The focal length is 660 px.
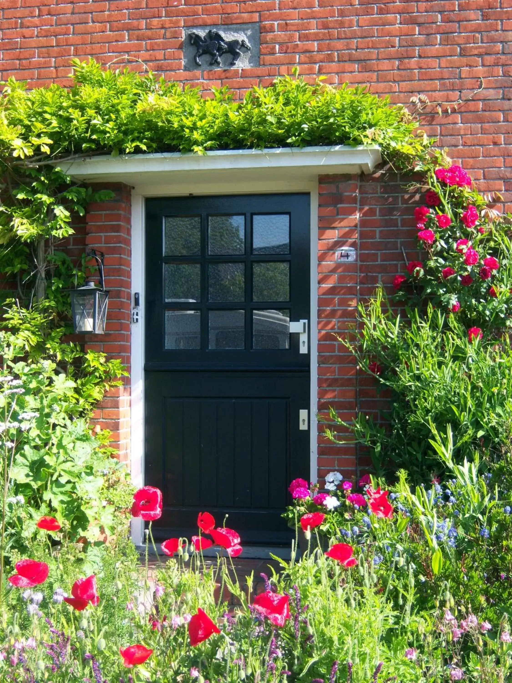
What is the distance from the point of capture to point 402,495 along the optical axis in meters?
2.79

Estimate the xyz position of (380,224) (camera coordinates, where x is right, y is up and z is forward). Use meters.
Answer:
(0.80, 0.75, 4.22)

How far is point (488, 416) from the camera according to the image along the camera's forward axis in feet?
11.2

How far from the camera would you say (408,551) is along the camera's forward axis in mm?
2301

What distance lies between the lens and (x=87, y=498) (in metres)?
3.30

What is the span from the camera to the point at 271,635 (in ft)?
5.68

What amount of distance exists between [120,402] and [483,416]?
2.27 metres

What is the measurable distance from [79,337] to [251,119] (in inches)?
71.7

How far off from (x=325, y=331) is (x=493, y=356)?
1019mm

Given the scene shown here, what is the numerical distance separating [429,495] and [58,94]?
3262 millimetres

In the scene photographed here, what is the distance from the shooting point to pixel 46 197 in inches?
163

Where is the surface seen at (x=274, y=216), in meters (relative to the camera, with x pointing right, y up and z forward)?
(0.13, 0.85, 4.47)

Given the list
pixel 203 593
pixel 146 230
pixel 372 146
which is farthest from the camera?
pixel 146 230

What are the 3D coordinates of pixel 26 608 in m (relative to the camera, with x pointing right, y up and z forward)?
(-0.77, -0.90, 2.21)

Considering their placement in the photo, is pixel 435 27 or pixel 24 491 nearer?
pixel 24 491

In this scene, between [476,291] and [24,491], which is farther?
[476,291]

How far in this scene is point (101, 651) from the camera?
5.74ft

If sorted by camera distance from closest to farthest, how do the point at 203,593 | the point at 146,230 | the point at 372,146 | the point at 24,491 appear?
the point at 203,593
the point at 24,491
the point at 372,146
the point at 146,230

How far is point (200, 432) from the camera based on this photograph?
14.7ft

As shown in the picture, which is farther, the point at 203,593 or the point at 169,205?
the point at 169,205

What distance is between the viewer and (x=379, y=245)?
4215mm

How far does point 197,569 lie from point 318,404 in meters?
2.15

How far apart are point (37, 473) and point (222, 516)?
154 centimetres
